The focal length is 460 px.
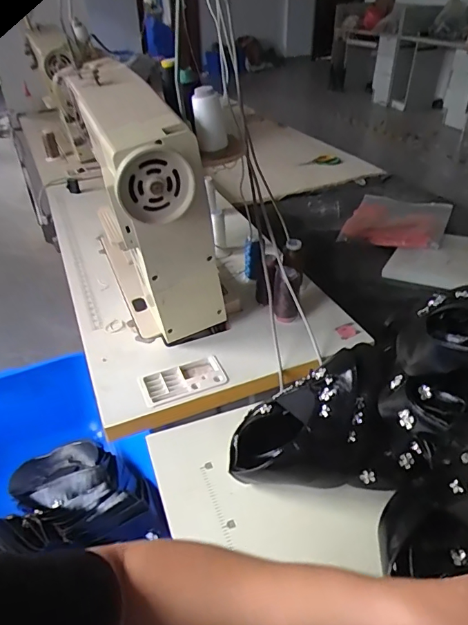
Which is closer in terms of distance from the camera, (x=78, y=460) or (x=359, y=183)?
(x=78, y=460)

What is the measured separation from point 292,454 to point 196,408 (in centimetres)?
23.1

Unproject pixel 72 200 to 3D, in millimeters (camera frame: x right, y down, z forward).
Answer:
(-492, -339, 1391)

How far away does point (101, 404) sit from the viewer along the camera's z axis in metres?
0.805

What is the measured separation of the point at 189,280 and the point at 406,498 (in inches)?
19.05

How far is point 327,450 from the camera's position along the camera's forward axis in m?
0.623

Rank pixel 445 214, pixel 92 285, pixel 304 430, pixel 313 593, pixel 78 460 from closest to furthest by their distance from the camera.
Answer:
1. pixel 313 593
2. pixel 304 430
3. pixel 78 460
4. pixel 92 285
5. pixel 445 214

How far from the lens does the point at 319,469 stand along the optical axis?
24.57 inches

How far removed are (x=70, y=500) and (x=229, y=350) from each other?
38.1cm

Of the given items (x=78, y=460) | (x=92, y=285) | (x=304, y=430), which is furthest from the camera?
(x=92, y=285)

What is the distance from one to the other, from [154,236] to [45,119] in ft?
4.253

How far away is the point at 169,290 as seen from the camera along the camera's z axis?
824mm

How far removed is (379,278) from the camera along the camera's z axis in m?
1.201

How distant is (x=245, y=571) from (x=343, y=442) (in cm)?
34.2

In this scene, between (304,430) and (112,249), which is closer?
(304,430)

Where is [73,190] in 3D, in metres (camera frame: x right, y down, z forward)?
(-0.501, -0.380, 1.429)

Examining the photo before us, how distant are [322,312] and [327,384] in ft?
1.092

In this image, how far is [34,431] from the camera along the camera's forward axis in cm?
96.4

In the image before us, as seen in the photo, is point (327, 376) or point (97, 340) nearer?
point (327, 376)

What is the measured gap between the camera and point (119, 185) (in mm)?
627

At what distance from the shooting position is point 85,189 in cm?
147.7

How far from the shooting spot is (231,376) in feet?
2.723

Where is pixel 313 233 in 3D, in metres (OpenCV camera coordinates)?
(0.233, -0.231, 1.335)
